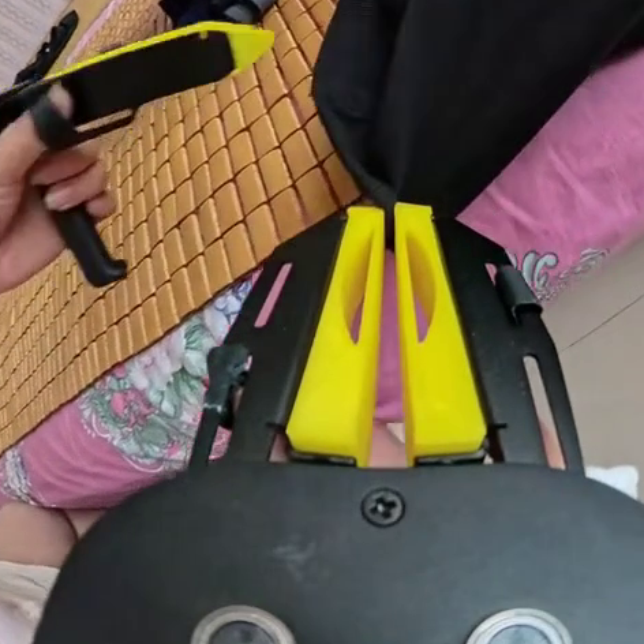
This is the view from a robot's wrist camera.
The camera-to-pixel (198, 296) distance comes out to 314 millimetres.
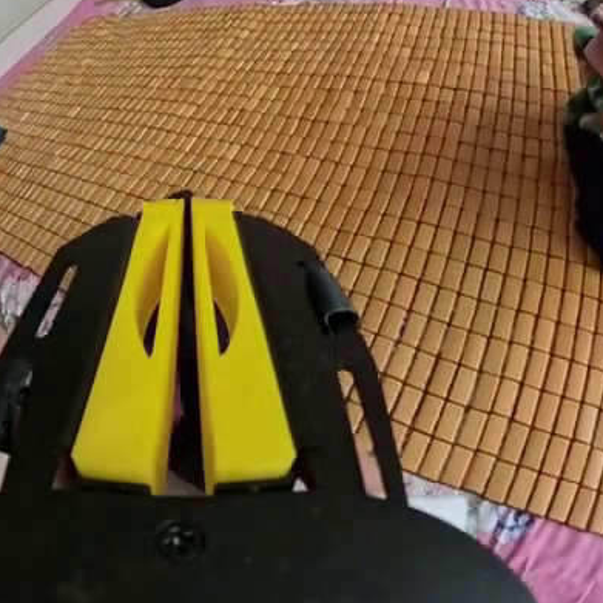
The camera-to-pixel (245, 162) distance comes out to 701 millimetres.
